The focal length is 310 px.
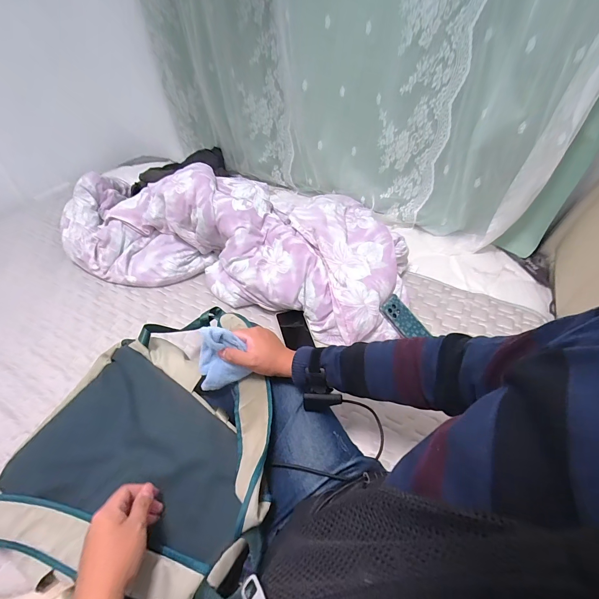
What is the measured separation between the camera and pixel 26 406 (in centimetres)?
71.8

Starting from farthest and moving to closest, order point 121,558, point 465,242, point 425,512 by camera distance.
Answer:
point 465,242
point 121,558
point 425,512

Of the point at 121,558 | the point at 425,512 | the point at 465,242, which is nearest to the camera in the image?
the point at 425,512

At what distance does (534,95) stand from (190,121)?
138.8 centimetres

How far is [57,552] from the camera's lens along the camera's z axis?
0.46 metres

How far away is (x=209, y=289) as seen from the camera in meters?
0.95

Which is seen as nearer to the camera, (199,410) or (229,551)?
(229,551)

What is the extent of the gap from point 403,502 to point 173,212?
901 mm

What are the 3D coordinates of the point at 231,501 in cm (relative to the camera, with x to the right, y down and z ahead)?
(-10.4, 30.5, 46.9)

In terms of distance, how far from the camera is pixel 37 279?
103.2 cm

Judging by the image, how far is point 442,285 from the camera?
0.96 meters

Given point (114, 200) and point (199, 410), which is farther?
point (114, 200)

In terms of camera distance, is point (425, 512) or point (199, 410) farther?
point (199, 410)

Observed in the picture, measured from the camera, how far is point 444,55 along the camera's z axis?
90.1cm

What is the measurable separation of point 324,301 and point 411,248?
50.1 cm

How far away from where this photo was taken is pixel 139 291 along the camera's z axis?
37.90 inches

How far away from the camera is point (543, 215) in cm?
100.2

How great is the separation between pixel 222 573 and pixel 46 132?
2273mm

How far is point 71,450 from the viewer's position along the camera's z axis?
1.791 ft

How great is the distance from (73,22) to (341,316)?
175.1 centimetres

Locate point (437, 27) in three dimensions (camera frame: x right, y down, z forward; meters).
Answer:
(0.385, -0.760, 0.868)

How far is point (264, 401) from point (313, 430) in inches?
4.00

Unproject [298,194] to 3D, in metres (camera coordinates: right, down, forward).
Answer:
(-0.005, -0.487, 1.446)
